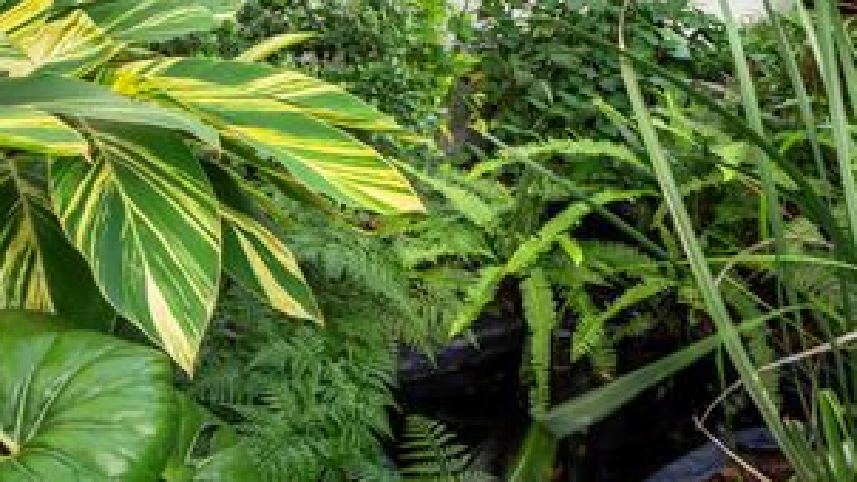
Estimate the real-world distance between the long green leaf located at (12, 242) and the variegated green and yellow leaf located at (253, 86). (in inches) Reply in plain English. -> I get 12.7 in.
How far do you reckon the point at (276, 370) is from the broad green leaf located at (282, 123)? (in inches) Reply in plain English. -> Looks like 16.7 in.
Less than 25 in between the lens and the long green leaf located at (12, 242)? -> No.
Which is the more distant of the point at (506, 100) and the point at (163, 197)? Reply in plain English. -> The point at (506, 100), by depth.
